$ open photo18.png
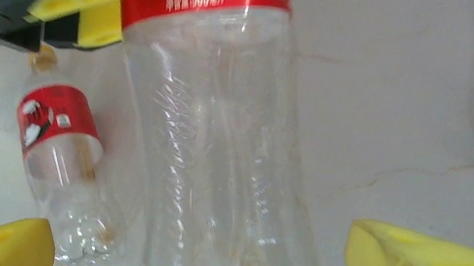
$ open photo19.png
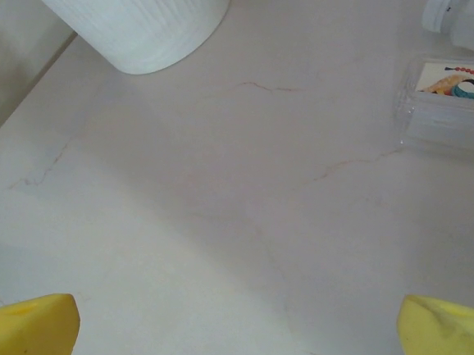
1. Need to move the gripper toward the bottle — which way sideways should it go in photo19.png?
right
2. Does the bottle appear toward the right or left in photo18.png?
left
